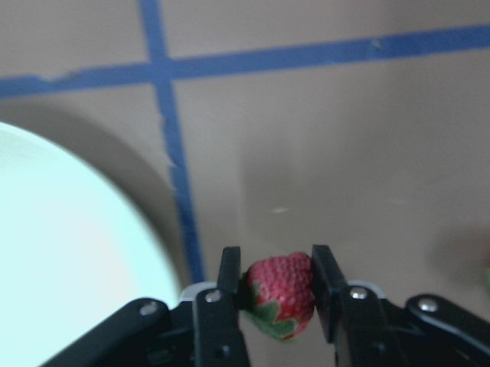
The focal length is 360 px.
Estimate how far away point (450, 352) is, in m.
0.093
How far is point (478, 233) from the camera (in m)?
0.174
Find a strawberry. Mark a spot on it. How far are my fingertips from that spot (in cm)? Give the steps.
Where the fingertips would meet: pixel (277, 268), depth ≈ 15.9 cm
Strawberry: pixel (278, 300), depth ≈ 12.7 cm
Forward = object depth − fingertip depth = 12.7 − 15.9 = -3.2 cm
Right of the fingertips ≈ -0.2 cm
Down from the fingertips ≈ 0.3 cm
Total distance = √(forward² + right² + down²) = √((-3.2)² + (-0.2)² + 0.3²) = 3.2 cm
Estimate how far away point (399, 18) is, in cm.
15.2
